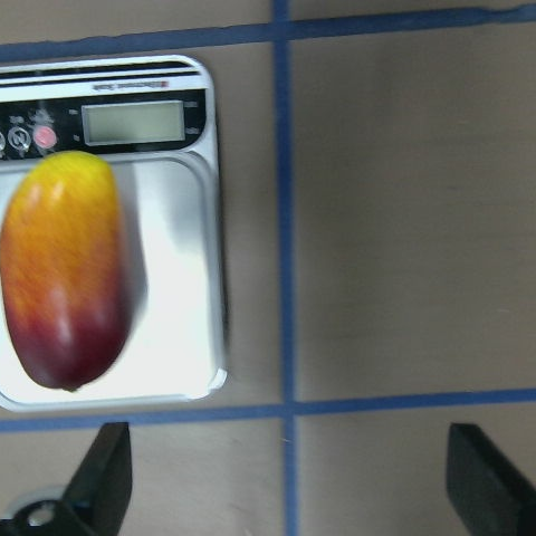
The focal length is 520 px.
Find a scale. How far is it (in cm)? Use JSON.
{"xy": [139, 112], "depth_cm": 28.8}
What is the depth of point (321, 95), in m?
0.30
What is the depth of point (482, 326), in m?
0.34
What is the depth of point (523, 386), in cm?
35.0
